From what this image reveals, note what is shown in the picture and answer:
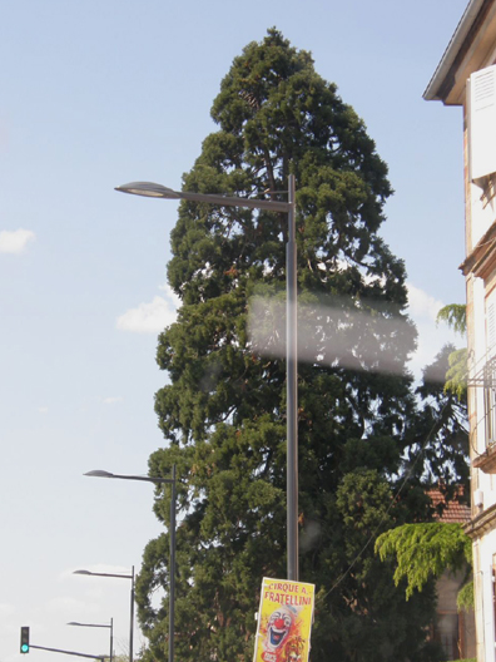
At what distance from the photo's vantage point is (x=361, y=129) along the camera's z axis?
146 ft

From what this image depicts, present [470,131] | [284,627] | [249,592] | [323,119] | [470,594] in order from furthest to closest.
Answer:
[323,119] → [249,592] → [470,594] → [470,131] → [284,627]

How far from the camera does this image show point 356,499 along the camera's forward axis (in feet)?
124

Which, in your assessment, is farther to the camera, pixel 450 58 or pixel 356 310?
pixel 356 310

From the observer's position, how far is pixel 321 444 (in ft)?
130

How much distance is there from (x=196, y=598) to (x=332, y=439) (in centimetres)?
626

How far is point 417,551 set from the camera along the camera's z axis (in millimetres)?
24857

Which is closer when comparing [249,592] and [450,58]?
[450,58]

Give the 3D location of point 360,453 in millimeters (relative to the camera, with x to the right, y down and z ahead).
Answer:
(3315, 3612, 38707)

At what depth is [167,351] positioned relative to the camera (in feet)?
139

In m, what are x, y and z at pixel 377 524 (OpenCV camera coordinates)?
(3.71, 5.54, 37.46)

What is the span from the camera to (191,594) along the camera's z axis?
126ft

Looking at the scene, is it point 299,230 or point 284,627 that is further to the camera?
point 299,230

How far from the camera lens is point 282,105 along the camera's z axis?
43789 mm

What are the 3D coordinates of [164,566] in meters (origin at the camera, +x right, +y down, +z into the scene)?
(-2.62, 7.39, 41.24)

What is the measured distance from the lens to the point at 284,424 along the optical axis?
127 feet

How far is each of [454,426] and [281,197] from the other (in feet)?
31.4

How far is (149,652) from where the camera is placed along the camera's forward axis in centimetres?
4109

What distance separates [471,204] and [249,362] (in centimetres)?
1917

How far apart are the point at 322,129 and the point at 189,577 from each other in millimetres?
15712

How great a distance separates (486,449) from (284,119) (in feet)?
96.0

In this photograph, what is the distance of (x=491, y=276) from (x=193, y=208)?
25.4m

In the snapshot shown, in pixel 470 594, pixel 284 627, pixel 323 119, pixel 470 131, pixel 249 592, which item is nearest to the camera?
pixel 284 627
